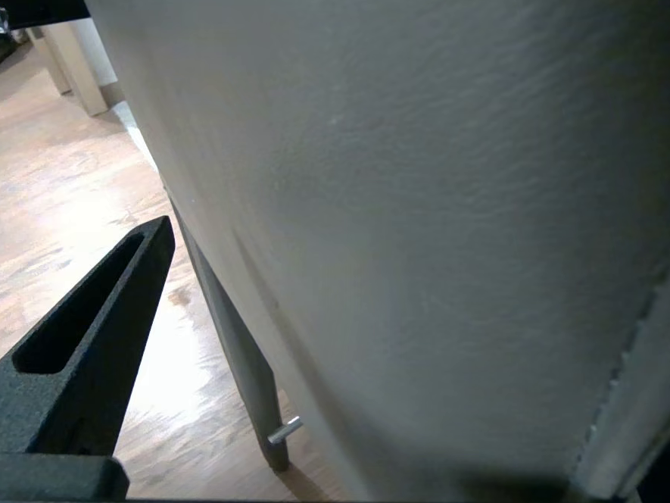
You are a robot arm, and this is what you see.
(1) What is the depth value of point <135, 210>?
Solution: Seen from the camera, point <135, 210> lies at a depth of 1.23 metres.
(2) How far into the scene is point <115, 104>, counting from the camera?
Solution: Looking through the camera, point <115, 104> is about 1.71 metres away.
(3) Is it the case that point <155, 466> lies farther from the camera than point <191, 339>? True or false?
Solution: False.
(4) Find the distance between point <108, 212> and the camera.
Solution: The range from the camera to point <108, 212> is 1.24 metres.
